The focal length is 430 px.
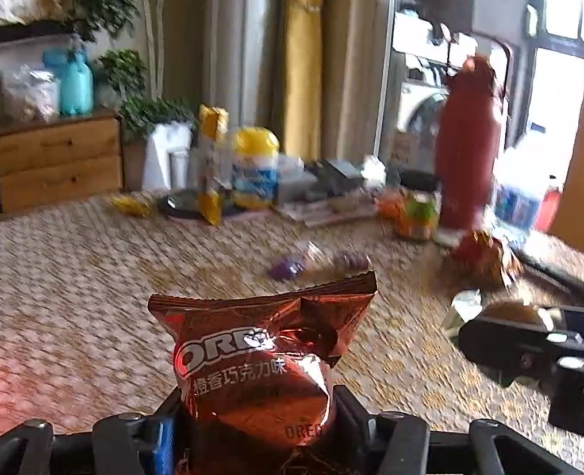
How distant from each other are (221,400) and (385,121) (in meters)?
1.740

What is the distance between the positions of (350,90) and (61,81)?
43.38 inches

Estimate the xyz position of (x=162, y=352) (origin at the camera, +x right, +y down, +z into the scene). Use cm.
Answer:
(-10.2, 9.0, 32.0)

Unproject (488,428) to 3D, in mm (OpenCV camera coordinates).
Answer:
(46, 42, 85)

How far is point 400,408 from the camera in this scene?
286 mm

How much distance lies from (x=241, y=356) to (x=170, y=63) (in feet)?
5.938

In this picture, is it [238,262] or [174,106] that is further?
[174,106]

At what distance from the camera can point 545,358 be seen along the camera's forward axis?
0.134m

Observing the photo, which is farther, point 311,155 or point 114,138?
point 311,155

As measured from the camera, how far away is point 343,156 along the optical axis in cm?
171.5

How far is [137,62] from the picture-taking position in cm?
157.3

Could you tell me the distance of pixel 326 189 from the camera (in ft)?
2.102

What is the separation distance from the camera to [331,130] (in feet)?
5.592

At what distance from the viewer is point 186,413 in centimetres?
10.5

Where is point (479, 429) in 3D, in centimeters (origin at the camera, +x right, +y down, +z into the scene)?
(4.4, 4.2, 8.5)

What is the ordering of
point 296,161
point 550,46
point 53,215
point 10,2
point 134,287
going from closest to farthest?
1. point 134,287
2. point 53,215
3. point 296,161
4. point 10,2
5. point 550,46

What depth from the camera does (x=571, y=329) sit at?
0.168m

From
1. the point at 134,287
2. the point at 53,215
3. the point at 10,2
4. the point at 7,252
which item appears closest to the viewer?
the point at 134,287

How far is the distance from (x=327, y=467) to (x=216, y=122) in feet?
1.549

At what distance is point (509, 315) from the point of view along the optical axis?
17.0 cm

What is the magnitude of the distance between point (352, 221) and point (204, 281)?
0.852 feet

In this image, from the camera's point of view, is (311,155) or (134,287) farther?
(311,155)

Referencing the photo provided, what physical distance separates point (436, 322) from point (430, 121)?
1716 mm
